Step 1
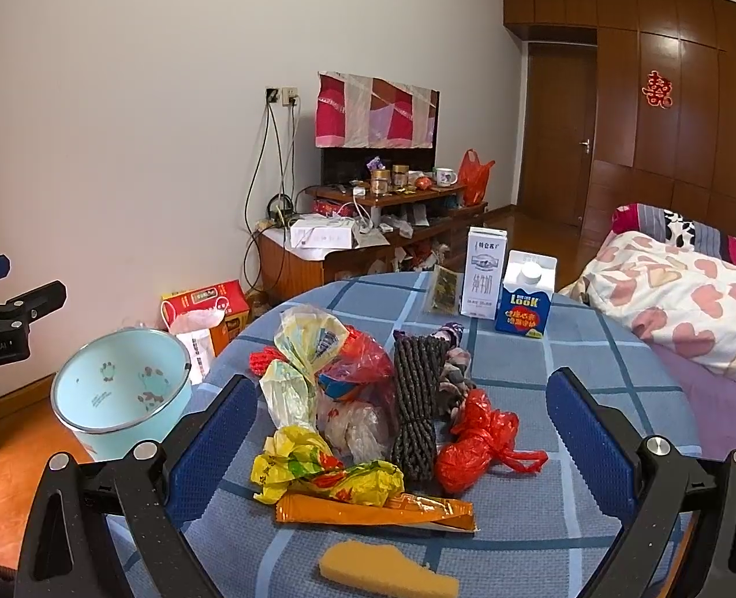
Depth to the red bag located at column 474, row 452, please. 10 in
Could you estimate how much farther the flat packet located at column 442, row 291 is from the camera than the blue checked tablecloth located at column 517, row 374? 7 in
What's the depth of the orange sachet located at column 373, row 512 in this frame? 9 in
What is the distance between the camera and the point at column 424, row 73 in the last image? 84 in
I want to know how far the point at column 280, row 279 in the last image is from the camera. 63 in
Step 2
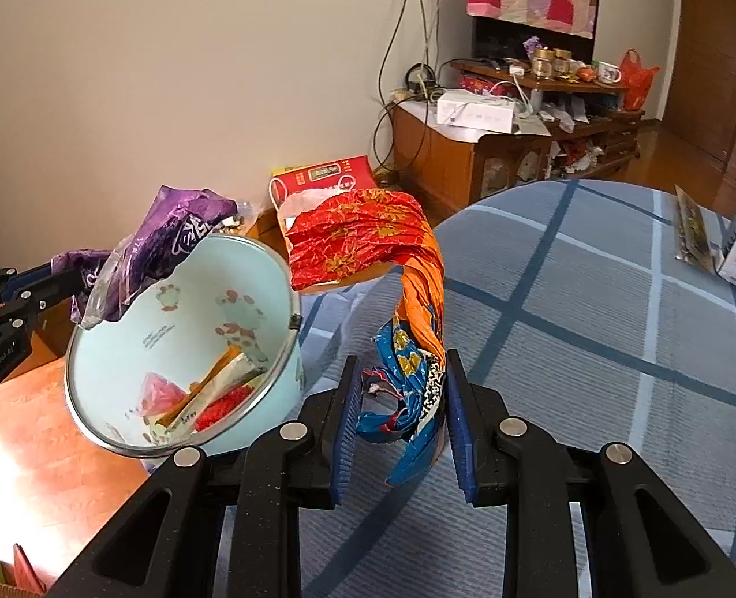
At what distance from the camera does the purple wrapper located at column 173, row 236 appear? 7 in
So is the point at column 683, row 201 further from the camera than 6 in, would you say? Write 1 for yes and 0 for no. 1
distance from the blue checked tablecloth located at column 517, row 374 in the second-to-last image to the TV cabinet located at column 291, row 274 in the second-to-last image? 49 in
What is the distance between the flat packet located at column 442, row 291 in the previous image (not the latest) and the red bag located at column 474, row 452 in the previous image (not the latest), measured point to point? 13 in
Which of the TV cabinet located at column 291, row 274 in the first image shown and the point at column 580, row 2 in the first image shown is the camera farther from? The point at column 580, row 2 in the first image shown
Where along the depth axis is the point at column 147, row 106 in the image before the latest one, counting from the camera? 41 in
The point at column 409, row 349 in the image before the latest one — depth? 12 in
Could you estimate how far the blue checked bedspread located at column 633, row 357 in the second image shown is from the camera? 7 in
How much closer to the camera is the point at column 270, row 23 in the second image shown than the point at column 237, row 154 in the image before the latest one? 21 in
